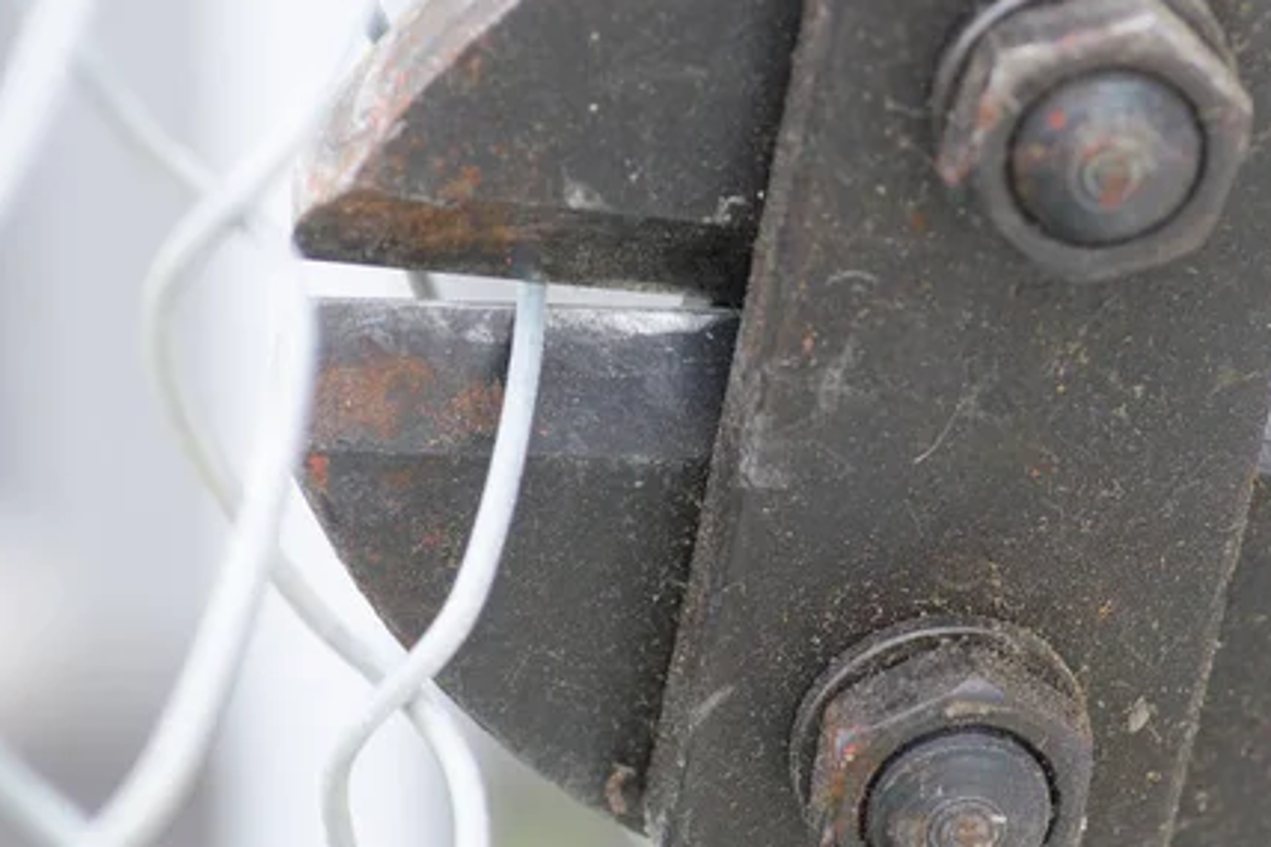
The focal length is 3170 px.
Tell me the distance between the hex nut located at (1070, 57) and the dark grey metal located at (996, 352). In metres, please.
Approx. 0.023 metres
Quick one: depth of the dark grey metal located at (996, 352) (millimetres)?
Approx. 203 millimetres
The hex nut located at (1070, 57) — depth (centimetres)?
Approx. 18.8 centimetres
